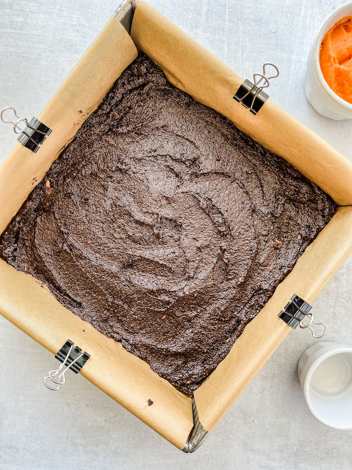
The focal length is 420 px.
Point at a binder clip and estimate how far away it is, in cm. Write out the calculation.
Pixel: (255, 90)
Opposite edges: (244, 106), (273, 64)
Span in the image = √((273 − 244)² + (106 − 64)²) = 51 px
Physical span ≈ 3.5 cm
Depth = focal length × physical span ÷ span in the image = 420 × 3.5 ÷ 51 = 28.8 cm
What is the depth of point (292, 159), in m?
0.309
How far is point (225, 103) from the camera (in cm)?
30.5
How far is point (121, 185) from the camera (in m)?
0.314
